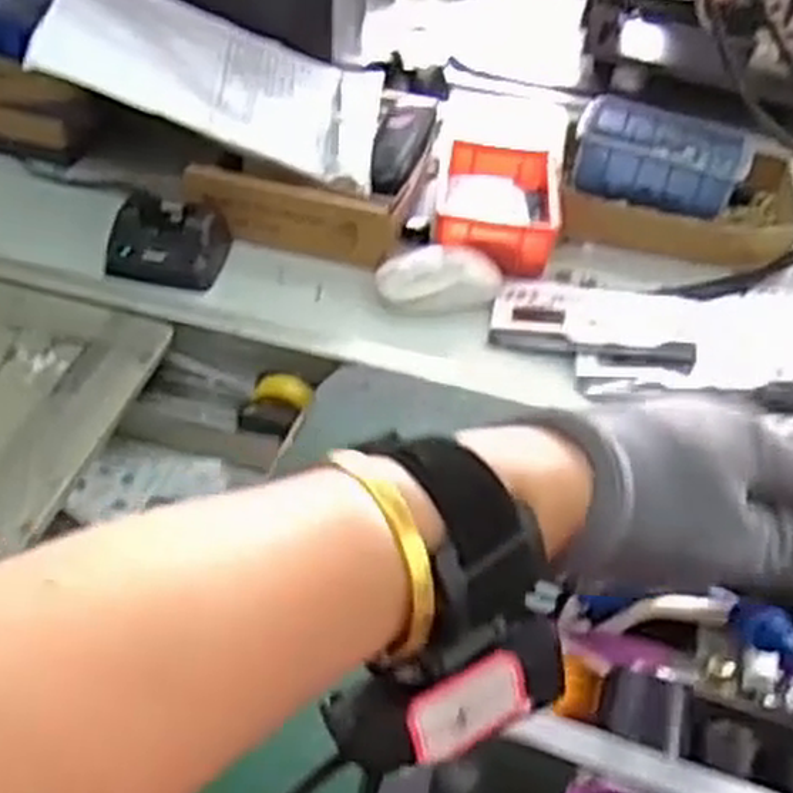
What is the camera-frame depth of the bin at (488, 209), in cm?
89.6
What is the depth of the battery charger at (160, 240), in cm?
82.7
